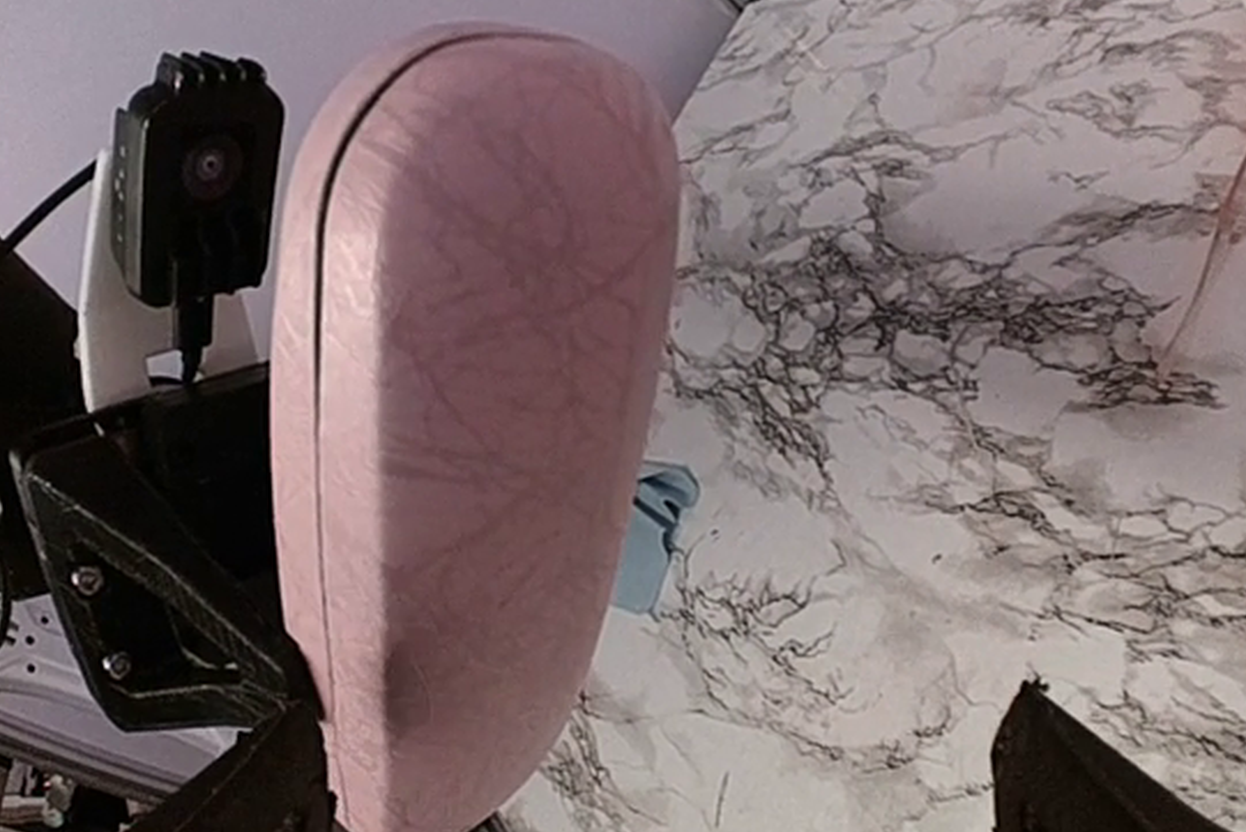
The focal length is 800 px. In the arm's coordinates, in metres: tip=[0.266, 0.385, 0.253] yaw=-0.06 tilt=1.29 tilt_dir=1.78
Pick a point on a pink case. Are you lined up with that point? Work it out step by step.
Pink case: pixel (480, 236)
Where the gripper would land if lowered vertically: (1111, 815)
Error right in the image: about 0.020 m (measured in the arm's xy plane; from this camera angle, the point appears left of the landing spot)
Error up in the image: about 0.042 m
Image right, in the arm's axes = (cos(yaw), sin(yaw)) = (cos(-0.06), sin(-0.06)) = (0.998, -0.060)
Image up, in the arm's axes = (-sin(yaw), cos(yaw)) = (0.060, 0.998)
Move = error right * image right + error up * image up = 0.020 * (0.998, -0.060) + 0.042 * (0.060, 0.998) = (0.022, 0.041) m
Target = tip + move = (0.266, 0.385) + (0.022, 0.041) = (0.288, 0.426) m
Length of the move = sqrt(0.022^2 + 0.041^2) = 0.047 m
Lined up (within 0.02 m)? 0.047 >= 0.02, so no
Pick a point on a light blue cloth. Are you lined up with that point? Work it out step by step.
Light blue cloth: pixel (664, 487)
Where the gripper would land if lowered vertically: (1111, 815)
Error right in the image: about -0.217 m
Error up in the image: about 0.249 m
Image right, in the arm's axes = (cos(yaw), sin(yaw)) = (cos(-0.06), sin(-0.06)) = (0.998, -0.060)
Image up, in the arm's axes = (-sin(yaw), cos(yaw)) = (0.060, 0.998)
Move = error right * image right + error up * image up = -0.217 * (0.998, -0.060) + 0.249 * (0.060, 0.998) = (-0.202, 0.262) m
Target = tip + move = (0.266, 0.385) + (-0.202, 0.262) = (0.064, 0.647) m
Length of the move = sqrt((-0.202)^2 + 0.262^2) = 0.331 m
Lined up (within 0.02 m)? 0.331 >= 0.02, so no
